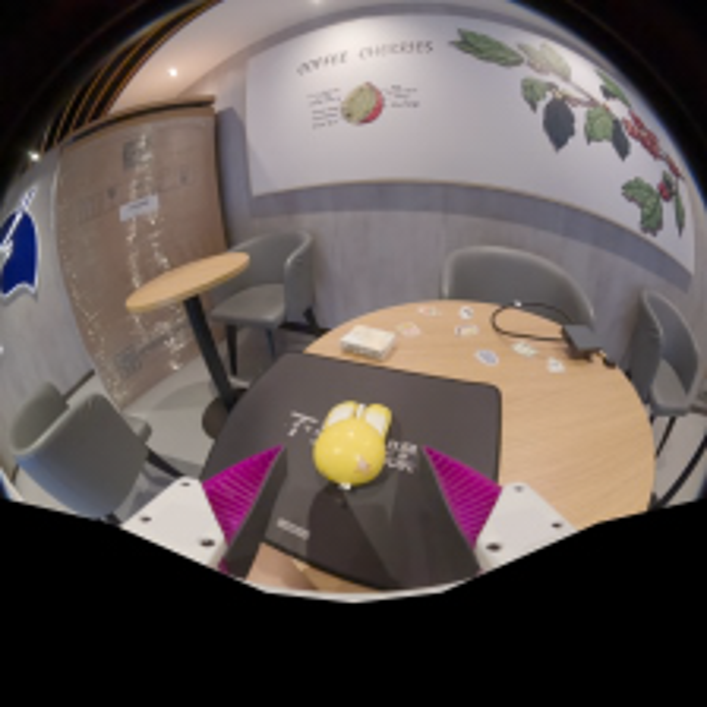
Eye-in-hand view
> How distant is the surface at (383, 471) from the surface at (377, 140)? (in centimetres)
I'd say 139.7cm.
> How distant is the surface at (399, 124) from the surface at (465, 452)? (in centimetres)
I'd say 137.3cm.
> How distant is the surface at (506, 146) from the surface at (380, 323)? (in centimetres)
I'd say 112.2cm.
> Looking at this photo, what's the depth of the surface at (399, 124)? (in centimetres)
It's roughly 94.8cm from the lens.
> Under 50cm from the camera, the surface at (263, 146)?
nope
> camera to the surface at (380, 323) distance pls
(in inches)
Its depth is about 18.0in.
